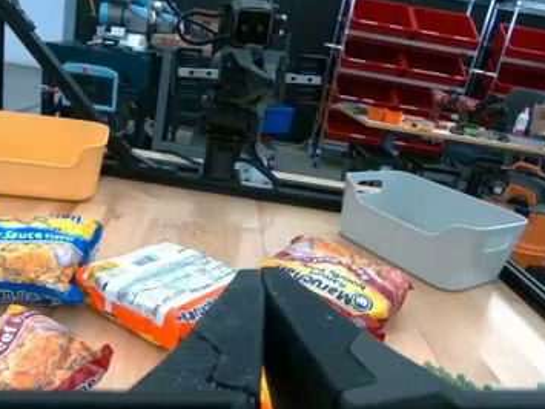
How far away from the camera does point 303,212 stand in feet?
2.439

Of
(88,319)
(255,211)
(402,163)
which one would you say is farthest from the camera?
(402,163)

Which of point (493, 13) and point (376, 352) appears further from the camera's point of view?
point (493, 13)

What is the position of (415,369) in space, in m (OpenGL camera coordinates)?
(0.018, -0.021, -0.066)

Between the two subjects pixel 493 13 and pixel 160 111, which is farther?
pixel 493 13

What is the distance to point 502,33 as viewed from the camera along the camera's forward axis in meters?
4.472

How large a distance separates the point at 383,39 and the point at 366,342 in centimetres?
449.0

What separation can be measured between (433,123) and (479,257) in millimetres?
2812

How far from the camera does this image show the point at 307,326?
7.7cm

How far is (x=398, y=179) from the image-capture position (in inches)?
29.02

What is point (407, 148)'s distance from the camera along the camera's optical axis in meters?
3.262

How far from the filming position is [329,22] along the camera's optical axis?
4.394 metres

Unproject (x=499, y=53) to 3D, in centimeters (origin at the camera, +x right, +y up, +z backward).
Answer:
(190.8, 128.7, -447.5)

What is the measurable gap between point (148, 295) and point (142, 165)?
39.6 cm

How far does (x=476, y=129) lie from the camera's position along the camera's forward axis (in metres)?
3.327

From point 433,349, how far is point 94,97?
2.484m

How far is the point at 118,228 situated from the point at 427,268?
1.164 ft

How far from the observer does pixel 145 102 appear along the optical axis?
277.0 centimetres

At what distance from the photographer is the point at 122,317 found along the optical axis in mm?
377

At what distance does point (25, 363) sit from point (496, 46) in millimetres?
4912

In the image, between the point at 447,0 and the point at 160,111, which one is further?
the point at 447,0

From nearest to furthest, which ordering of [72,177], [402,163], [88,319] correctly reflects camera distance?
[88,319] → [72,177] → [402,163]

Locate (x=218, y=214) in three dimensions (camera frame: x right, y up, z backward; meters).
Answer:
(-0.074, -0.014, -0.669)
